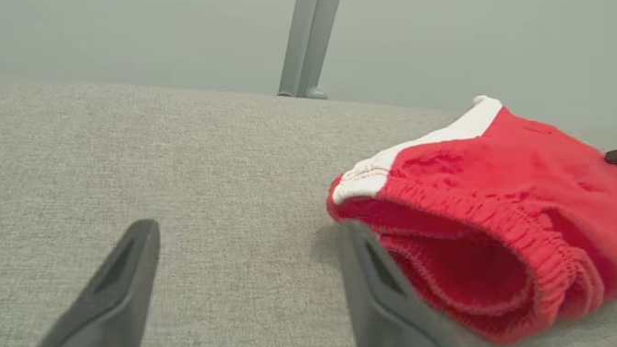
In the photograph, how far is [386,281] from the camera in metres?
0.092

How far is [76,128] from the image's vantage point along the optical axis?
0.287 metres

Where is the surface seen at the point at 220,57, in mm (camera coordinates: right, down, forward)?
(-134, -179, 694)

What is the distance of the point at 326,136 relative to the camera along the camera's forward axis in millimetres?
352

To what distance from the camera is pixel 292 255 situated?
22.8cm

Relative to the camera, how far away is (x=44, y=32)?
0.604 m

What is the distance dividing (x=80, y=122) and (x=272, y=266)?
17.9 centimetres

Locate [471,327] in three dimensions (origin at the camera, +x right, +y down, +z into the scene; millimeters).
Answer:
(73, 69, 211)

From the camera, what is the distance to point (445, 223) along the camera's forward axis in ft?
0.693

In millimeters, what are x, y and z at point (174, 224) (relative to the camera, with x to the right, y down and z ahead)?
(-69, 26, 227)

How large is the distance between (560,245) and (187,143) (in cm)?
21.4

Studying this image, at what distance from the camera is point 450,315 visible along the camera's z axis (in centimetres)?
21.6

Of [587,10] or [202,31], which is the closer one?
[202,31]

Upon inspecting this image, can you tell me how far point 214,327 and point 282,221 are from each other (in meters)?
0.081

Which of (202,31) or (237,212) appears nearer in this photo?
(237,212)

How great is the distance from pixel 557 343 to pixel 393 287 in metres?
0.175

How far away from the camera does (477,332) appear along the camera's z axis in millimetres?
210

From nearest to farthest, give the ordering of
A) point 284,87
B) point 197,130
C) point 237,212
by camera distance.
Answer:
1. point 237,212
2. point 197,130
3. point 284,87

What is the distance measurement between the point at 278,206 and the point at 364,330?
0.573ft

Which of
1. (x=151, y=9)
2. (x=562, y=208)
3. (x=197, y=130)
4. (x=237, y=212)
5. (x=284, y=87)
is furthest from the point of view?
(x=284, y=87)

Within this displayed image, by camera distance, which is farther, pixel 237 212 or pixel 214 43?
pixel 214 43

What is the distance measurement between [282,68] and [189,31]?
0.156 metres

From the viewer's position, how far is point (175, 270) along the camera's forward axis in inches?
7.93
